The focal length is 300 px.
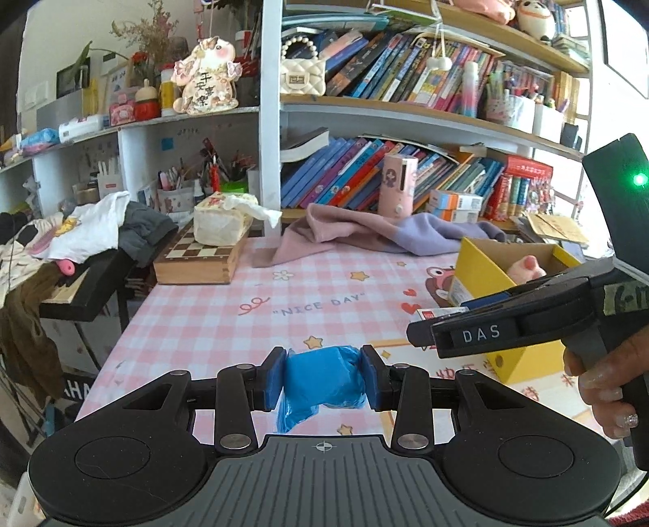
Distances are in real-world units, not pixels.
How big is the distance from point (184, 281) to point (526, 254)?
24.89 inches

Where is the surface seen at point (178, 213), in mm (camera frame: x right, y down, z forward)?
(-421, -194, 775)

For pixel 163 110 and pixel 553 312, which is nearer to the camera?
pixel 553 312

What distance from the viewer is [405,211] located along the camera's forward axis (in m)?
0.70

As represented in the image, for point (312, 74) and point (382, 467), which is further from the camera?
point (312, 74)

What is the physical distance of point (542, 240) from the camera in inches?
24.00

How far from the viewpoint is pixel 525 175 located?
2.508 ft

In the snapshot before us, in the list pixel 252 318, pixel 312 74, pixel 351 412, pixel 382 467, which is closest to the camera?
pixel 382 467

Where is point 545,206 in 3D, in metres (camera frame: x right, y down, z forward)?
(0.678, -0.230, 0.742)

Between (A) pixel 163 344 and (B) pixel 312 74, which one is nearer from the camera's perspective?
(A) pixel 163 344

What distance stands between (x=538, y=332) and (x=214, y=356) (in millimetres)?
361

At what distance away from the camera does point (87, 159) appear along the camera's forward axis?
31.12 inches

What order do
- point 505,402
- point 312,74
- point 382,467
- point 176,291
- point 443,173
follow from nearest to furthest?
point 382,467, point 505,402, point 176,291, point 312,74, point 443,173

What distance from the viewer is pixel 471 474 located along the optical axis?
0.05 metres

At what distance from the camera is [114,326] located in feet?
2.90

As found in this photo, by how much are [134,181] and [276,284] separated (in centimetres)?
56.4

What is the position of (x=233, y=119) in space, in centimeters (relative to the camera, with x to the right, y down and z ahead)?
(-28.8, -49.9, 81.2)

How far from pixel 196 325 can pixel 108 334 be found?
2.620 ft

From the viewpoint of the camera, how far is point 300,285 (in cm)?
52.7

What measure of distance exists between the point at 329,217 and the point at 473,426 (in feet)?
1.98

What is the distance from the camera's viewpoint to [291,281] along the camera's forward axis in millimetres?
541

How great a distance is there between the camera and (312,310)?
46.8 centimetres

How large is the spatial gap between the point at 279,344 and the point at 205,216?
27.4 centimetres
